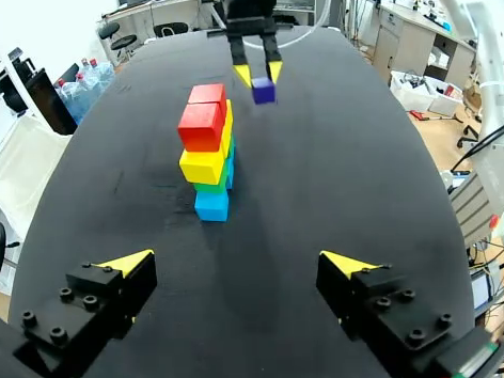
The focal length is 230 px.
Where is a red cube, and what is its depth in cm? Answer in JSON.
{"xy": [200, 127], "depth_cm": 17.4}
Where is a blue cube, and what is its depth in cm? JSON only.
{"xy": [209, 204], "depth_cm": 23.1}
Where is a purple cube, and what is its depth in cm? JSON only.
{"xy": [262, 87], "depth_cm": 30.8}
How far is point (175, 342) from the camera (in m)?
0.171
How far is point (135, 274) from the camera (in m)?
0.080
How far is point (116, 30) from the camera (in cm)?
191.8
